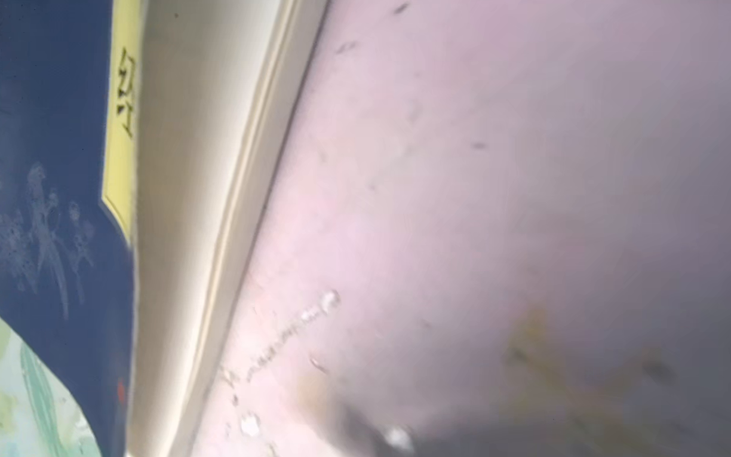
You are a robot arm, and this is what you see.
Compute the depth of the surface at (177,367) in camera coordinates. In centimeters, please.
11.9 cm.
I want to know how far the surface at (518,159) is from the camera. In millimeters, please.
87 mm.
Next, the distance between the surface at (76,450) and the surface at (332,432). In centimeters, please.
13.3 cm.
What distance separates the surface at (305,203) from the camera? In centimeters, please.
10.3 cm.
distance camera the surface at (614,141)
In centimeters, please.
8.2 cm.
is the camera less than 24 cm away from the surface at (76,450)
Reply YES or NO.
YES.
